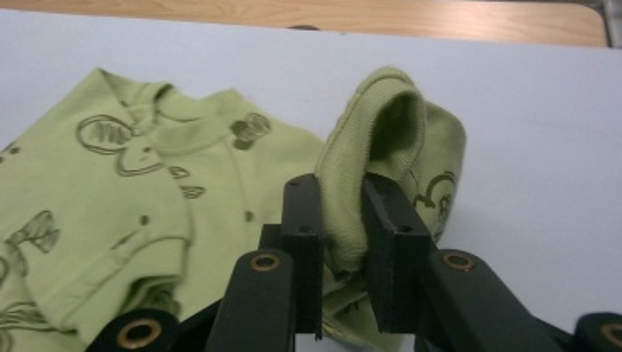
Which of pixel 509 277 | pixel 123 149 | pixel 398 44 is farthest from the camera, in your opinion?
pixel 398 44

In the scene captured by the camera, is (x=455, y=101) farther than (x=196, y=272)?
Yes

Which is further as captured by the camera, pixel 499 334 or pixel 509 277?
pixel 509 277

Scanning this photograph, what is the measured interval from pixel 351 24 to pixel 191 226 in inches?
10.31

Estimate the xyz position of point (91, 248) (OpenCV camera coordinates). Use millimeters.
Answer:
(-119, 39, 195)

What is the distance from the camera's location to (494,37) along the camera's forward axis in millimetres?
312

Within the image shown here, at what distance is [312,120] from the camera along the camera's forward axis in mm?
250

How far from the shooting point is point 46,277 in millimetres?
189

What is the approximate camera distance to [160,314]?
6.0 cm

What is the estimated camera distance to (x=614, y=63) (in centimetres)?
24.6

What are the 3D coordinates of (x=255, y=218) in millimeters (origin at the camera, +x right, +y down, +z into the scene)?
(-30, 23, 196)

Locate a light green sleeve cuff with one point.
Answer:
[375, 150]

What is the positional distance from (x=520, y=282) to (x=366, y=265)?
0.113m

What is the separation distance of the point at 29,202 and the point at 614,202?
325mm

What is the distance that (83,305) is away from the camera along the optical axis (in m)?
0.166

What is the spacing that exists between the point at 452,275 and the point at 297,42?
0.280 metres

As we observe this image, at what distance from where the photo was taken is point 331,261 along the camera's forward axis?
94 millimetres

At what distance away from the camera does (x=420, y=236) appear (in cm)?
7.6
